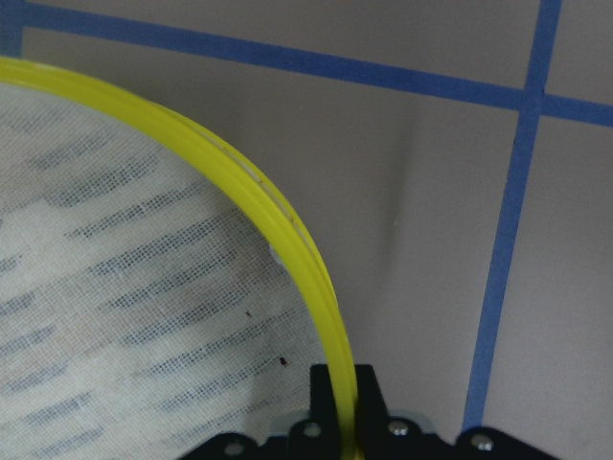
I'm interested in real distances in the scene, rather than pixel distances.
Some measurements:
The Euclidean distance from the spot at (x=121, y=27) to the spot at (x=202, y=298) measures 13 cm.
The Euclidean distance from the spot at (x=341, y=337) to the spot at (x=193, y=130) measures 7 cm.
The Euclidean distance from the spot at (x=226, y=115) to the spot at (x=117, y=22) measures 6 cm.
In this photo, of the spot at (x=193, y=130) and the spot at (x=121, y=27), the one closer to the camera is the spot at (x=193, y=130).
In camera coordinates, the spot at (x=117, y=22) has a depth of 20 cm.
